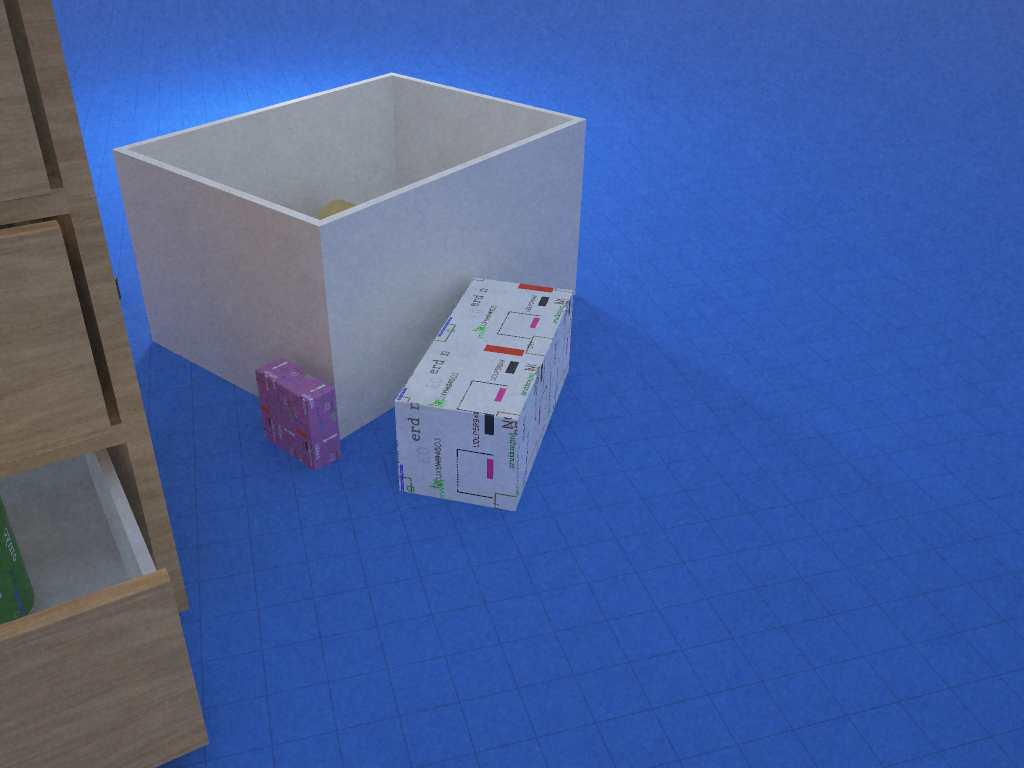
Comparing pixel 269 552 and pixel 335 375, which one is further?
pixel 335 375

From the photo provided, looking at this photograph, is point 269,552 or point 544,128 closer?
point 269,552

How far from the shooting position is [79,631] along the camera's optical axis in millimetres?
506

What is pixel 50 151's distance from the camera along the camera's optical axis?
540mm

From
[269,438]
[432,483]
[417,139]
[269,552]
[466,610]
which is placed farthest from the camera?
[417,139]

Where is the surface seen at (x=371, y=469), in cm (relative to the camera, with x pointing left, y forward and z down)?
(12.9, 86.8, 7.9)

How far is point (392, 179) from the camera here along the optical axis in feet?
4.148

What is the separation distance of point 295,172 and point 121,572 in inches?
22.32

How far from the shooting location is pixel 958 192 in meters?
1.505

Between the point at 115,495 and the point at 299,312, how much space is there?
0.280 metres

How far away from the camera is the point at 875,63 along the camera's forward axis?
87.17 inches

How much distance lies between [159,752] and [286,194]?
2.337 feet

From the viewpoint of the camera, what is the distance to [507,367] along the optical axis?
0.837 meters

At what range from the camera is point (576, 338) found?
108.1 cm

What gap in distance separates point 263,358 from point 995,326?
84.7cm

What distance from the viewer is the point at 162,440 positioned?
89.9 centimetres

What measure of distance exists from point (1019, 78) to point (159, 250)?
197.8cm

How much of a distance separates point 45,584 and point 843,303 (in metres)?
0.925

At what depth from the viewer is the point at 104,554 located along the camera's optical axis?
2.425 ft

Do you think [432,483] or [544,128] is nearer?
[432,483]

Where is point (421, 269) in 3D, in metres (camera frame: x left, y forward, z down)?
(0.088, 0.915, -0.111)

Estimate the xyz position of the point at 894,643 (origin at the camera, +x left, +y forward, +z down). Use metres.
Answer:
(-0.285, 0.703, 0.193)

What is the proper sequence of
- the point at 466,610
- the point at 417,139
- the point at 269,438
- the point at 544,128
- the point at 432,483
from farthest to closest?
the point at 417,139
the point at 544,128
the point at 269,438
the point at 432,483
the point at 466,610
